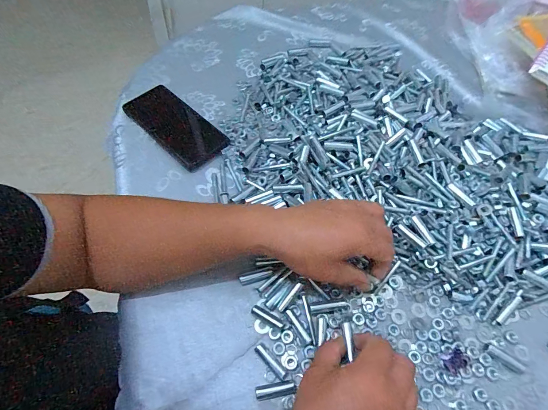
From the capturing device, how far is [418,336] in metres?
0.362

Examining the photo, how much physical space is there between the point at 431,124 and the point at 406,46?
235 millimetres

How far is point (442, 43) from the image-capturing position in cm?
63.8

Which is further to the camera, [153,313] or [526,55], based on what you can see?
[526,55]

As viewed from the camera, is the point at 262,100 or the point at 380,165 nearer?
the point at 380,165

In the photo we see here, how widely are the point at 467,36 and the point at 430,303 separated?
1.699ft

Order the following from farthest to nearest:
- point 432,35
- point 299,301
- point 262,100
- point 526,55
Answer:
point 432,35
point 526,55
point 262,100
point 299,301

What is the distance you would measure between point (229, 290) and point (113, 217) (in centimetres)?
14.6

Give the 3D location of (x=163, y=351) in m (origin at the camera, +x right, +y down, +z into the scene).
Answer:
(-0.114, 0.151, 0.341)

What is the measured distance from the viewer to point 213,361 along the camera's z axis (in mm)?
339

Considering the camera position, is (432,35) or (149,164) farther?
(432,35)

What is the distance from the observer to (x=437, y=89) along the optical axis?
565mm

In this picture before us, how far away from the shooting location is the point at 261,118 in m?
0.509

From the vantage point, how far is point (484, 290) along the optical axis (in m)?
0.380

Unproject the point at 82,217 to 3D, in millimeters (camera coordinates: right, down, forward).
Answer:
(-184, 12, 318)

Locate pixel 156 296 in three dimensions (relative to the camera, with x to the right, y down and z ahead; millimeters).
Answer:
(-131, 101, 367)

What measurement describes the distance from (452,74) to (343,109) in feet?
0.853

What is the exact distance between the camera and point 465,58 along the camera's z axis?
61.2 cm

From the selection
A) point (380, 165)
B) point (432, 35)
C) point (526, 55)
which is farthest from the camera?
point (432, 35)

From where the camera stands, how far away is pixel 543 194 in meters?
0.431

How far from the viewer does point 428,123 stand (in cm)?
49.7

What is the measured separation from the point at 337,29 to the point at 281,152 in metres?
0.344

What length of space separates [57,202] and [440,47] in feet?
2.240
